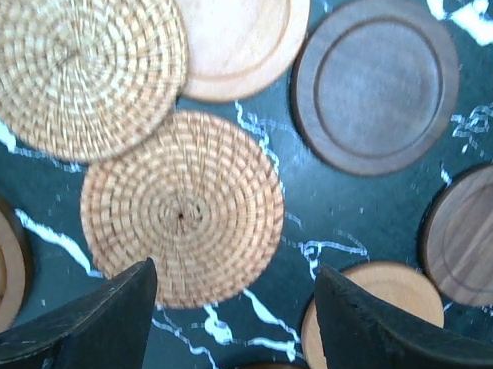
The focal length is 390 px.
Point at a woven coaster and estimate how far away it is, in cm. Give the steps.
Pixel: (190, 200)
Endpoints: (101, 270), (270, 162)
Span in pixels = sqrt((270 - 101)**2 + (270 - 162)**2) = 201 px
Physical span ~ 10.6 cm
Distance from the camera = focal length * physical span / span in pixels = 390 * 10.6 / 201 = 20.6 cm
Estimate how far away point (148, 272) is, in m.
0.139
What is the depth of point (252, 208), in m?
0.209
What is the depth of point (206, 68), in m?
0.188
